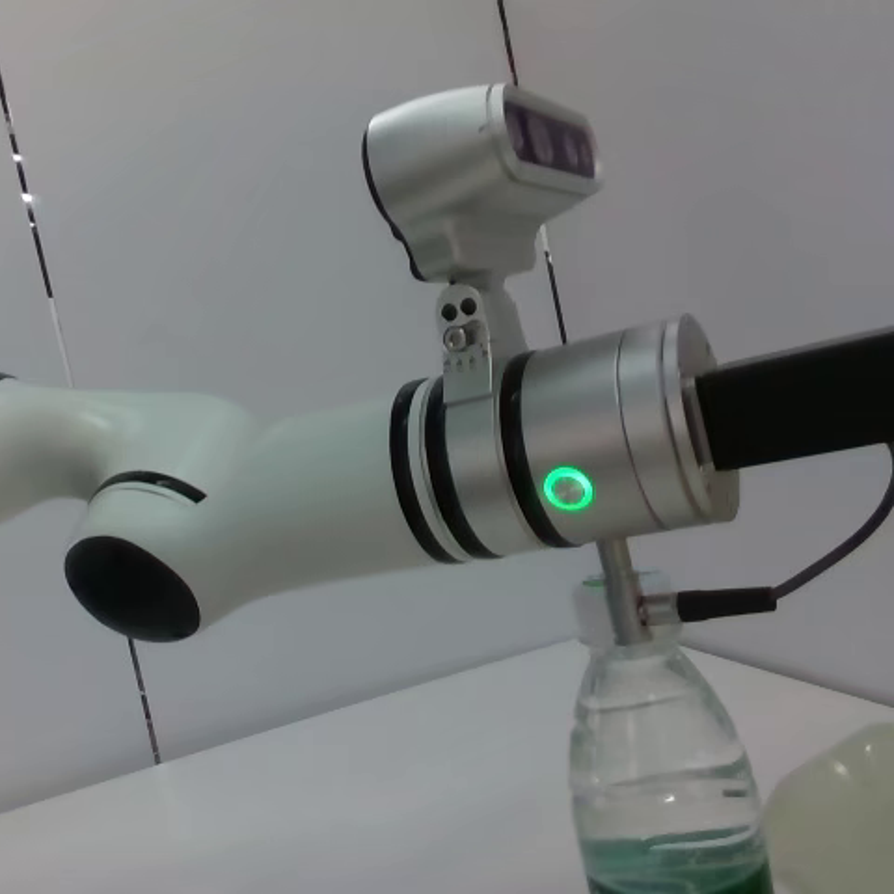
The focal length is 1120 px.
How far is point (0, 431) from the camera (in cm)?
39.3
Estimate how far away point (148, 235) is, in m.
0.853
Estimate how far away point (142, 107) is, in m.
0.847
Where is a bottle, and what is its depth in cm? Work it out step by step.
Location: (663, 790)
Edges: (570, 758), (747, 758)
Apparent size = 747 - 570 = 177 px
Physical size ~ 5.6 cm
Distance from the camera = focal length * physical size / apparent size = 1120 * 5.6 / 177 = 35.4 cm
